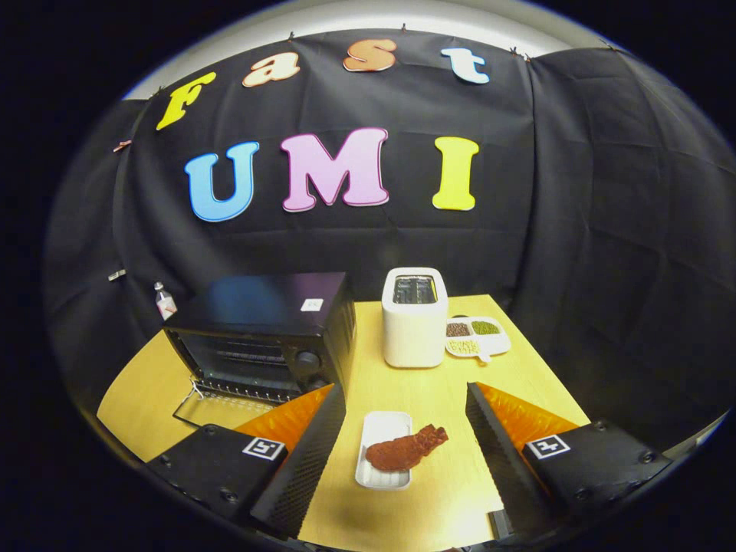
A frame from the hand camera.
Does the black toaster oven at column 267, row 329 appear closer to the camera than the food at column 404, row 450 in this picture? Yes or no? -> no
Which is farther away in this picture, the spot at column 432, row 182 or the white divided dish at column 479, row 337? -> the spot at column 432, row 182
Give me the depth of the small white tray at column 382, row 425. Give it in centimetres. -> 30.9 cm
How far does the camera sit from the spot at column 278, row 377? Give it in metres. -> 0.435 m
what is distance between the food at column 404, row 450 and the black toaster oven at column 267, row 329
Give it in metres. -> 0.255 m
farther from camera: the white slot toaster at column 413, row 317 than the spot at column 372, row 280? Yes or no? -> no
